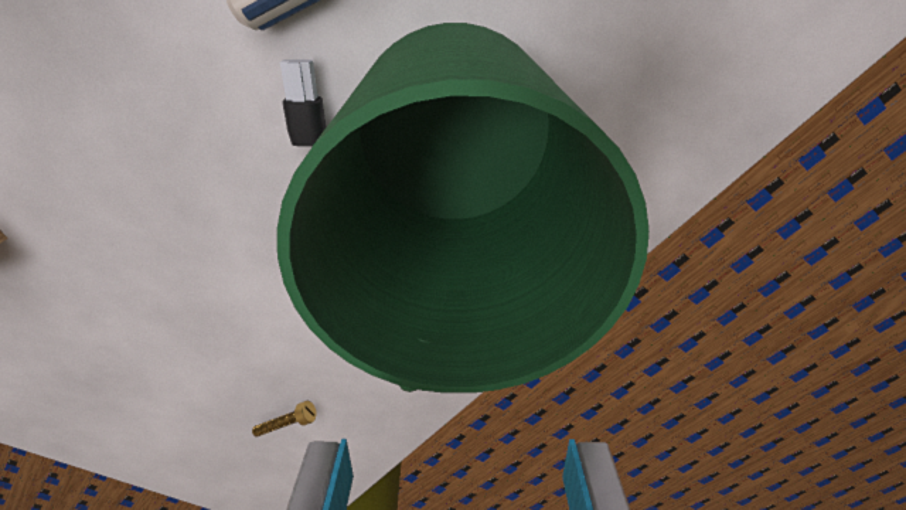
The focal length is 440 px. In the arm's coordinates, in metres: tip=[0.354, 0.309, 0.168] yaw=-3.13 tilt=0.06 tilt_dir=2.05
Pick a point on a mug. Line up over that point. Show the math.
Mug: at (462, 220)
Spot straight below the gripper: (450, 192)
Gap right in the image ≈ 0.006 m
Gap up in the image ≈ -0.015 m
Image right, in the arm's axes = (cos(yaw), sin(yaw)) = (cos(-3.13), sin(-3.13)) = (-1.000, -0.012)
Image up, in the arm's axes = (-sin(yaw), cos(yaw)) = (0.012, -1.000)
Move = gap right · image right + gap up · image up = 0.006 · (-1.000, -0.012) + (-0.015) · (0.012, -1.000) = (-0.006, 0.015) m
Goal = tip + move = (0.354, 0.309) + (-0.006, 0.015) = (0.348, 0.324) m
Distance to move = √((-0.006)² + 0.015²) = 0.016 m
Already lined up (within 0.02 m)? 0.016 < 0.02, so yes
